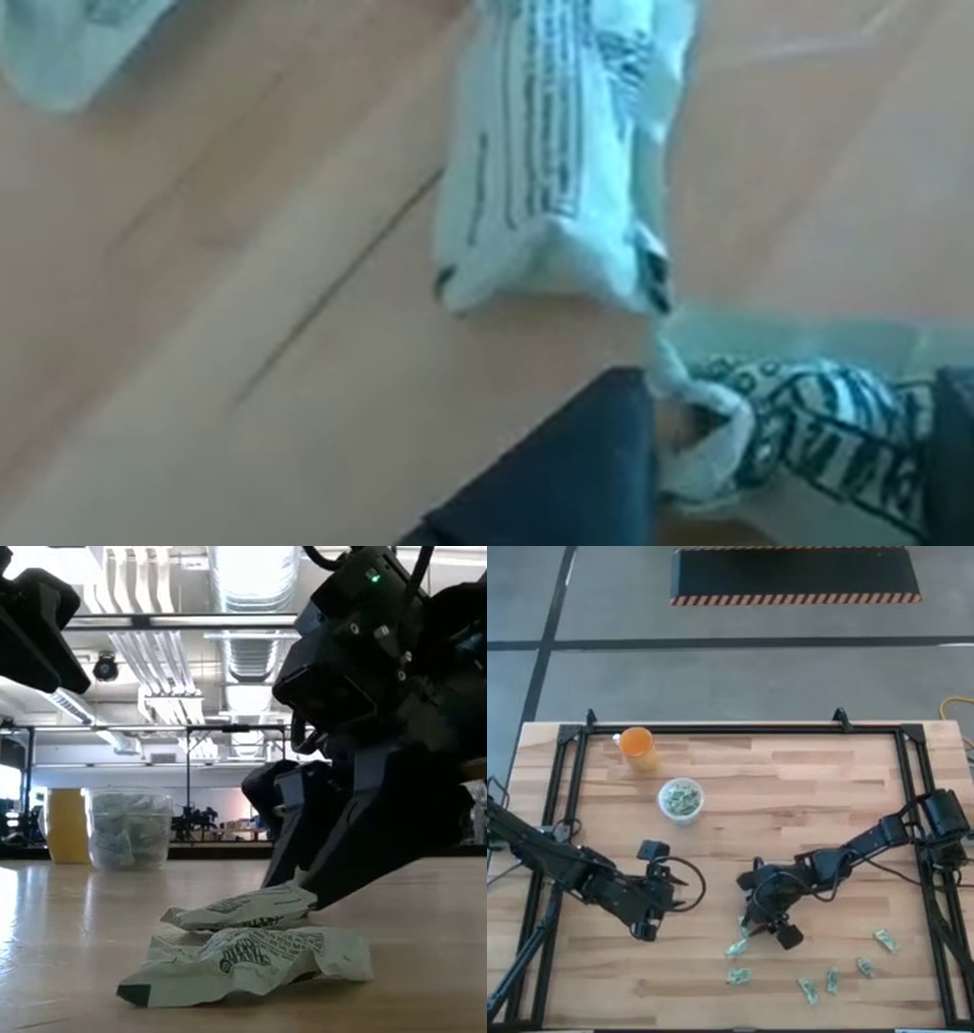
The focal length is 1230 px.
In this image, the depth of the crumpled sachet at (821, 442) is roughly 10.4 cm.
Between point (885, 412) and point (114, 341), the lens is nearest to point (885, 412).
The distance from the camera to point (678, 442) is 10.9 cm.
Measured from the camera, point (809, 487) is 10.4 cm away.
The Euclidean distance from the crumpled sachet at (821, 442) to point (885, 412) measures 0.6 cm.
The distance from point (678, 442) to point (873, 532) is 1.9 cm.
